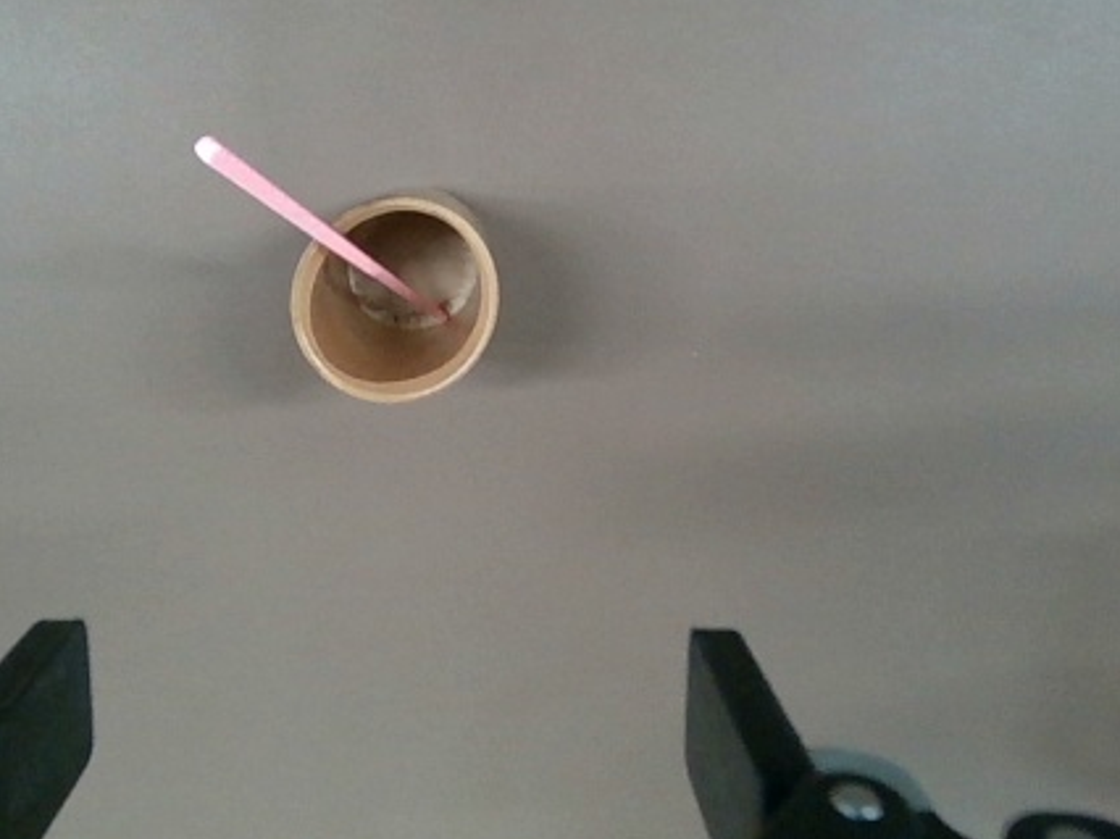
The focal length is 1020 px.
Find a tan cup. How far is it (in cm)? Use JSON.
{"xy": [366, 340], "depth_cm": 46.8}
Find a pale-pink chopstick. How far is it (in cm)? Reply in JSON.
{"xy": [290, 206], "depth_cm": 36.7}
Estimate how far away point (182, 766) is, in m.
0.566
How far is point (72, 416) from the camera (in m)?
0.537
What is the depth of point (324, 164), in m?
0.518
